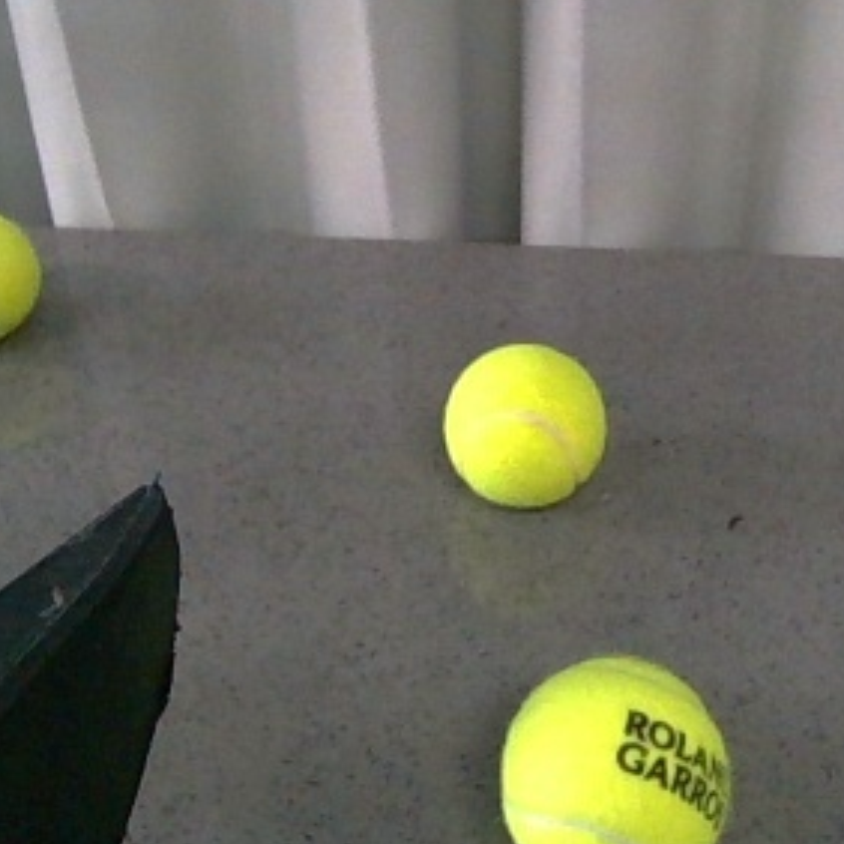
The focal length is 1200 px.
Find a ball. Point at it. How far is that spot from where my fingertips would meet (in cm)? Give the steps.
Where the fingertips would meet: pixel (651, 527), depth: about 10.0 cm
Ball: pixel (612, 746), depth: about 33.7 cm
Ahead = object depth - fingertip depth = 33.7 - 10.0 = 23.7 cm
Right of the fingertips: about 0.8 cm
Down from the fingertips: about 11.6 cm
Straight-line distance = sqrt(ahead^2 + right^2 + down^2) = sqrt(23.7^2 + 0.8^2 + 11.6^2) = 26.4 cm
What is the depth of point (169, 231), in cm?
73.2
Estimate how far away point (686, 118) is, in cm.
70.0
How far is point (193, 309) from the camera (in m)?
0.65
